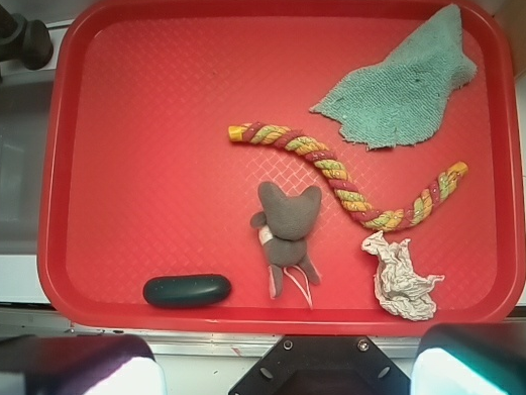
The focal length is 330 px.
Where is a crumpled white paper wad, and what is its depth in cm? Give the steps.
Location: (404, 277)
Edge pixels: (365, 239), (433, 313)
Size in pixels = sqrt((433 - 365)^2 + (313 - 239)^2) = 100 px
Actual size ≈ 8.0 cm
Distance from the camera = focal length * actual size / size in pixels = 330 * 8.0 / 100 = 26.4 cm
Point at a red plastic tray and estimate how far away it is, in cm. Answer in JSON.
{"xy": [123, 141], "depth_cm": 29.3}
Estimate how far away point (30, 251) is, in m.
0.292
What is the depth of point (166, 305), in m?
0.271
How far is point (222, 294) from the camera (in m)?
0.271
